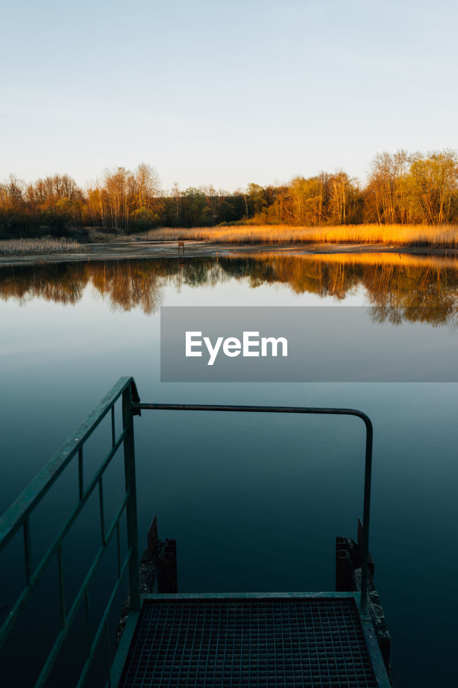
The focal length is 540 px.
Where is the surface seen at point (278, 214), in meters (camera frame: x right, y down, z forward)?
(6.38, -16.57, 68.75)

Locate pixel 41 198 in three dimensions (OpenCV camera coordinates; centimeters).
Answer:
(-2357, -1834, 6769)

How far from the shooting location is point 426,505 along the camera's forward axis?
471 cm

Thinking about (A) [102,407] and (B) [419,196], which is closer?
(A) [102,407]

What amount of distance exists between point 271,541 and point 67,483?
2149 mm

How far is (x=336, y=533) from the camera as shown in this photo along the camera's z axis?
4352mm

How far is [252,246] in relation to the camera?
43.3 m

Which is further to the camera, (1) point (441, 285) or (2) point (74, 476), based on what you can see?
(1) point (441, 285)

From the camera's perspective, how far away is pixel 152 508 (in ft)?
15.9

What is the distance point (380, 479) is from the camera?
17.3 ft

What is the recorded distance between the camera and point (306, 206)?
6281 cm

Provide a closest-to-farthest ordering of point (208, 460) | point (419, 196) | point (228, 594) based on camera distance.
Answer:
point (228, 594) < point (208, 460) < point (419, 196)

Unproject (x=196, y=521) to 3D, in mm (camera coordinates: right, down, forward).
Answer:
(-272, 1495, 4547)

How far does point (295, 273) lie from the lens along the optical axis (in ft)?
79.0

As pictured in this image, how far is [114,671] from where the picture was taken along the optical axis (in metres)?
2.66

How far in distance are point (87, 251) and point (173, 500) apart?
39.4 metres

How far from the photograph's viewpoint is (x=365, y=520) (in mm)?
2924

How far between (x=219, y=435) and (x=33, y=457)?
6.83 feet

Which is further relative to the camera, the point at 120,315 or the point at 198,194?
the point at 198,194

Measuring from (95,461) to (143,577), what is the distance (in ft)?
7.98

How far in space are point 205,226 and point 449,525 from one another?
69630mm

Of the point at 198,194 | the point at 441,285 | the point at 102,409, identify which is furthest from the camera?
the point at 198,194

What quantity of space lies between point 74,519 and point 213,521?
2702 millimetres
